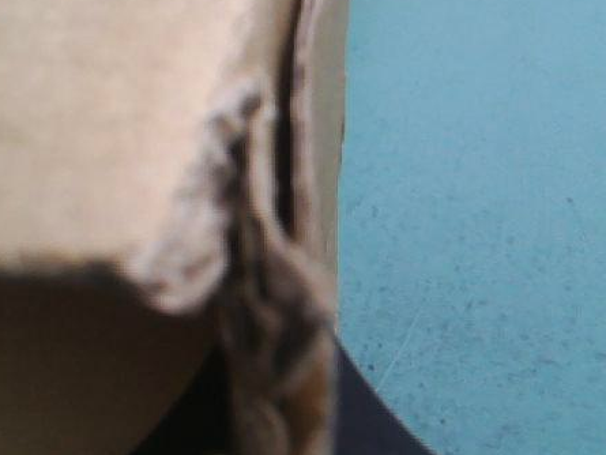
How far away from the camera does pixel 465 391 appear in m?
0.262

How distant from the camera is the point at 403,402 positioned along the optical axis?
0.260 m

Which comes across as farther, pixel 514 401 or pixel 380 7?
pixel 380 7

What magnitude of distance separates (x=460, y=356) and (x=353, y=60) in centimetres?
16.5

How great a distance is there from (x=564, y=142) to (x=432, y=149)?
0.200 ft

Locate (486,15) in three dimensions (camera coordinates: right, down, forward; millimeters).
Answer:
(100, -116, 368)

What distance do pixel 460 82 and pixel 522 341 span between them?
137 mm

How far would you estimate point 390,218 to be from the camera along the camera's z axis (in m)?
0.301

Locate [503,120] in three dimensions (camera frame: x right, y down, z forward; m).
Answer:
(0.097, -0.052, 0.330)

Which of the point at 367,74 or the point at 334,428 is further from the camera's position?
the point at 367,74

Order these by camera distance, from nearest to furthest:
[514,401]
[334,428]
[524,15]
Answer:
[334,428] → [514,401] → [524,15]

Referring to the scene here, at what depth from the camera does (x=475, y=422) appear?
0.256m

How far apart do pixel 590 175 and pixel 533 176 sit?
0.99 inches

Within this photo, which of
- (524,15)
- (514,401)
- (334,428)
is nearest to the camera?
(334,428)

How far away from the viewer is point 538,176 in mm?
313

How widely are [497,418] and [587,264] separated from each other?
0.079 metres

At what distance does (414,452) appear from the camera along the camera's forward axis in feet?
0.263

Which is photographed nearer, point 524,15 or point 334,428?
point 334,428

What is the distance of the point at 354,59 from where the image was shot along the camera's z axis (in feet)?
1.159

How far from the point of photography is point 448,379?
264mm

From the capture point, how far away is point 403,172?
1.031 ft

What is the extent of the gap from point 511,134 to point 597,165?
0.130ft

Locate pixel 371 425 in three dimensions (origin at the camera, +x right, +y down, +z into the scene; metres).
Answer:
(0.008, 0.024, 0.085)
